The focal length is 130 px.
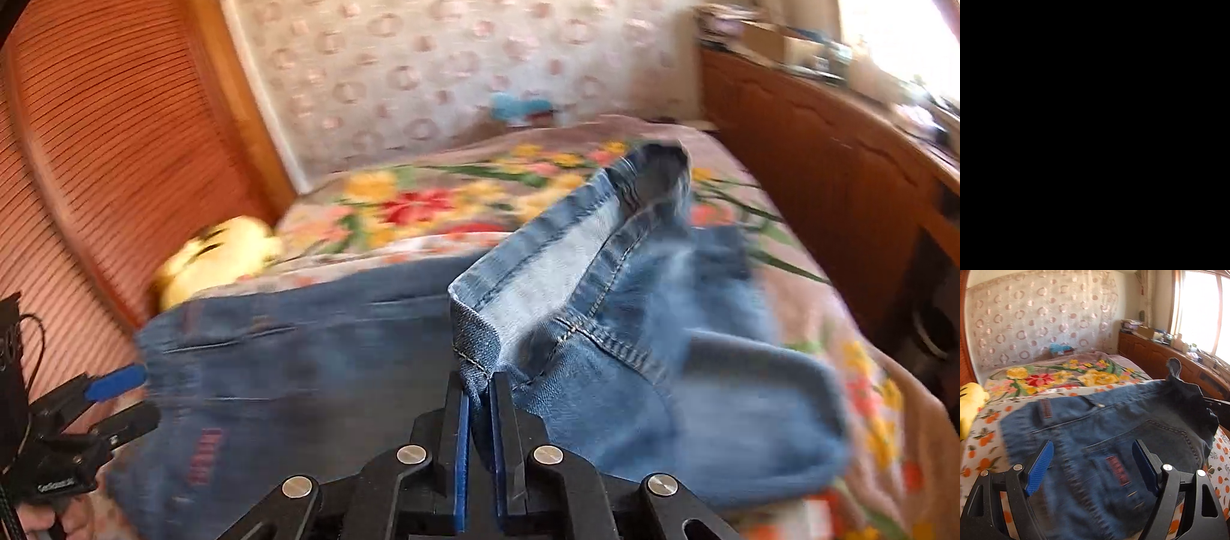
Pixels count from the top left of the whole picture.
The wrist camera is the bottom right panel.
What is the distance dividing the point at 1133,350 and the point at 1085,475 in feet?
6.373

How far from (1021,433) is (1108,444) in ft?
0.405

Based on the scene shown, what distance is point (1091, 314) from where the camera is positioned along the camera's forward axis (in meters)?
1.537

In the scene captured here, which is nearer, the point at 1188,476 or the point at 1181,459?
the point at 1188,476

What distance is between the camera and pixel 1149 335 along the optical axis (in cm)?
142.1

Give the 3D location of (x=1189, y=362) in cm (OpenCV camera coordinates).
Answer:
(98.2, -45.3, 101.1)

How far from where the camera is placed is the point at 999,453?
0.550 ft

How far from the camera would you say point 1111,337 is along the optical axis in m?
1.900

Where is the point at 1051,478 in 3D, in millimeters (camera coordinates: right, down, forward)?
(-54, 90, 132)

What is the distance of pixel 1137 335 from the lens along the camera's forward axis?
1.608 meters

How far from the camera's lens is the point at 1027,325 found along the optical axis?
1.301 metres

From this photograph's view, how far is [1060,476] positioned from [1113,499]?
7.1cm

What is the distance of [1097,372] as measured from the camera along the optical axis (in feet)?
3.246

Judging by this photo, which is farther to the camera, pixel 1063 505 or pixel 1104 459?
pixel 1104 459

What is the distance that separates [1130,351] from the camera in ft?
5.972

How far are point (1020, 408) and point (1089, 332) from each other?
75.23 inches

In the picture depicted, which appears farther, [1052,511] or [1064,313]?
[1064,313]
